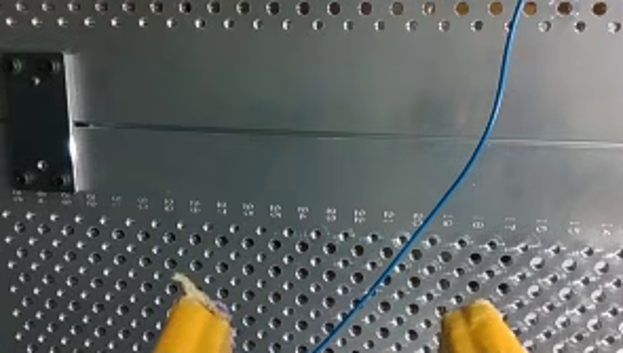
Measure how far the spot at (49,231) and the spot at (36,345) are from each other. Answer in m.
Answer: That's roughly 0.097 m.
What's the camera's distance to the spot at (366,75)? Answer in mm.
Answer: The depth is 418 mm.
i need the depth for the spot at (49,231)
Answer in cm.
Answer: Roughly 48.7 cm from the viewpoint.
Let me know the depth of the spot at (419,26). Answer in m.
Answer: Close to 0.406 m.
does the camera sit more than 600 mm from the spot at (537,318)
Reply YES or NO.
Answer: NO
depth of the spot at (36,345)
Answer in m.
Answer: I'd say 0.506 m.
